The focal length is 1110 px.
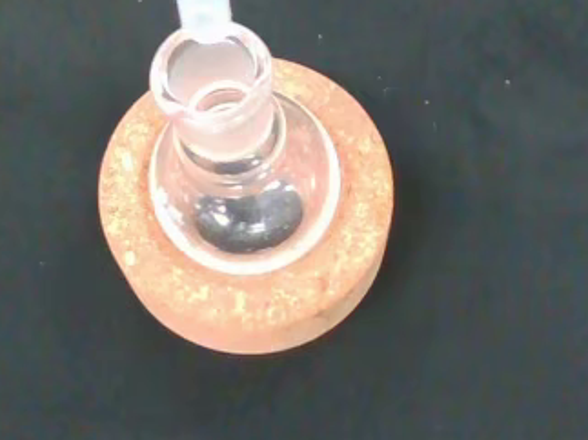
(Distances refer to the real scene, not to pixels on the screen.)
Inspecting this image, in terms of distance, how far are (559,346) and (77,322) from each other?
0.14 metres

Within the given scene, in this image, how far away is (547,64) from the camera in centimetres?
34.0

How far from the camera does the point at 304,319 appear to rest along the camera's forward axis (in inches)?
11.28

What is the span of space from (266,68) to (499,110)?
0.11m

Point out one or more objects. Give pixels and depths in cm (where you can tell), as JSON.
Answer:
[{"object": "cork ring", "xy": [248, 304]}, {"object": "round-bottom flask", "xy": [241, 171], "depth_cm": 26.7}]

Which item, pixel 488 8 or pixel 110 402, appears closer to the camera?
pixel 110 402

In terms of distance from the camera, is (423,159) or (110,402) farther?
(423,159)

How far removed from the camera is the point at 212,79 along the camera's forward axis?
0.794 feet

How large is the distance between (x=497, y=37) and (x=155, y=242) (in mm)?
127

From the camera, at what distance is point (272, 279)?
0.944 ft

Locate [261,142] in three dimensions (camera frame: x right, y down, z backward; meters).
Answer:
(-0.008, -0.018, -0.260)

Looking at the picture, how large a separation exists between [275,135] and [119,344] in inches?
3.34

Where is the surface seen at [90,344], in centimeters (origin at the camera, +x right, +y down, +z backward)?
(-5.7, 3.5, -31.1)

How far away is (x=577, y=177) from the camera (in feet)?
1.07

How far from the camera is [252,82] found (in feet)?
0.81

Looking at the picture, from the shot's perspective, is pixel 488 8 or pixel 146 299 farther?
pixel 488 8

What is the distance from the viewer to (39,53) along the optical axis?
13.45 inches

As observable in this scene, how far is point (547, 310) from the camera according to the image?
12.36 inches
